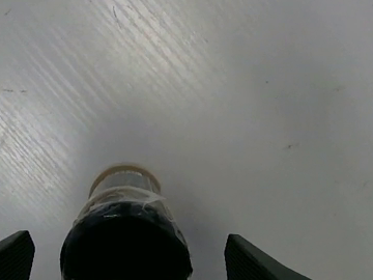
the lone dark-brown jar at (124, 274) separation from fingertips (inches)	1.2
